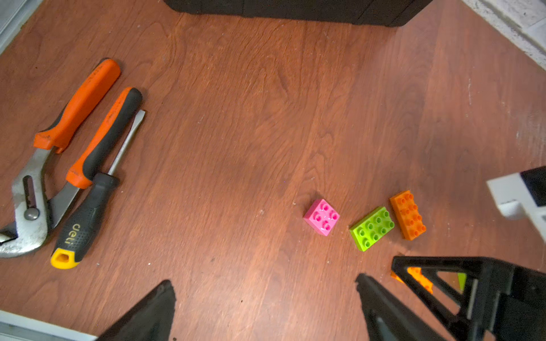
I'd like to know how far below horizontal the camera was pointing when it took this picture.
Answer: 71 degrees.
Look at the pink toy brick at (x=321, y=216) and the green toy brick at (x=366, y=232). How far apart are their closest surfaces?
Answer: 3 cm.
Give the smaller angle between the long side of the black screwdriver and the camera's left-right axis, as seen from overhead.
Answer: 71 degrees.
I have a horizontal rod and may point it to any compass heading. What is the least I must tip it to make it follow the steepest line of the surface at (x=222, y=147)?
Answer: 0 degrees.
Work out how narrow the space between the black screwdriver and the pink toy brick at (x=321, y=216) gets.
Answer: 21 cm.
